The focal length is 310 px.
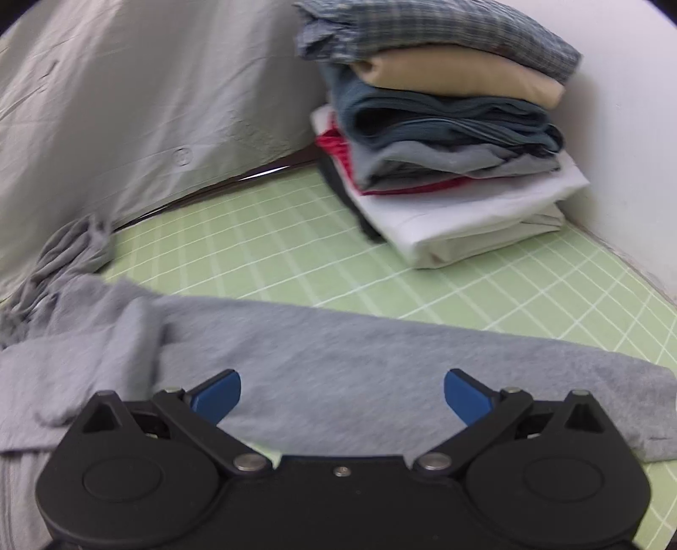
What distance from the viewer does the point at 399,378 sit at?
20.8 cm

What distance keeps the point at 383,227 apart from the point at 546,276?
0.580ft

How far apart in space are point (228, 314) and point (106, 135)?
0.37m

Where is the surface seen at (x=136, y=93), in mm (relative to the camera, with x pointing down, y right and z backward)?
(-290, -302, -310)

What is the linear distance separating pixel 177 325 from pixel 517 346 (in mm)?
285

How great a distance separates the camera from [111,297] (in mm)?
258

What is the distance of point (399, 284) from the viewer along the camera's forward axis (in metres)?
0.28

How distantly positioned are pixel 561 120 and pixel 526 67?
6.25 inches

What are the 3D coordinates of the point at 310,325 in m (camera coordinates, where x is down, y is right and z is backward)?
(0.025, -0.028, -0.250)

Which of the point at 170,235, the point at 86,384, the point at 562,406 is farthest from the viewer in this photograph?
the point at 170,235

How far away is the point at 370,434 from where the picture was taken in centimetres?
17.4

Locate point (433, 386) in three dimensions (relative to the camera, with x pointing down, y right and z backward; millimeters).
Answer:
(62, 59, -201)

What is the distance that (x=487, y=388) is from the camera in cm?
9.7

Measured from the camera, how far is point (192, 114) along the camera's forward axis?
1.199 feet

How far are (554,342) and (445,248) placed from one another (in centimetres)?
13.0

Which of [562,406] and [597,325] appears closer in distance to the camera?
[562,406]

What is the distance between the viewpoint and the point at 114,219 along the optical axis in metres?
0.42

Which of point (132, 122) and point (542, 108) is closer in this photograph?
point (542, 108)

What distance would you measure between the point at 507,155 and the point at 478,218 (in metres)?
0.08

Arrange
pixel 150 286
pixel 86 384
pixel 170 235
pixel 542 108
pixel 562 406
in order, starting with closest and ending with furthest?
1. pixel 562 406
2. pixel 86 384
3. pixel 542 108
4. pixel 150 286
5. pixel 170 235

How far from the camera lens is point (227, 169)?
0.43m

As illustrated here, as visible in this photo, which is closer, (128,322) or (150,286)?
(128,322)

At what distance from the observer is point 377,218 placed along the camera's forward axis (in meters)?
0.29
